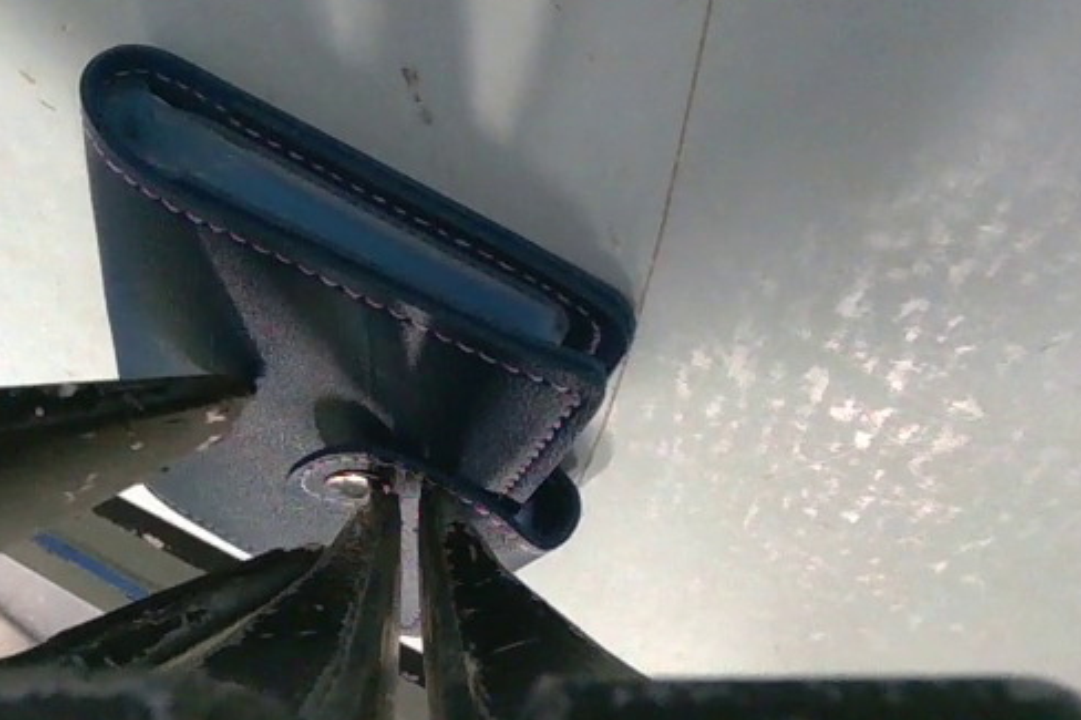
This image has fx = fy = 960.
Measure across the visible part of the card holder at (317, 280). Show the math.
True size ≈ 7.8 cm
Edges: (99, 244), (575, 492)
Size in the image = √((575 − 99)² + (492 − 244)²) = 537 px
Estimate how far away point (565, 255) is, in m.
0.11
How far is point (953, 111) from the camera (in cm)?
7.9
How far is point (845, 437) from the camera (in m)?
0.12
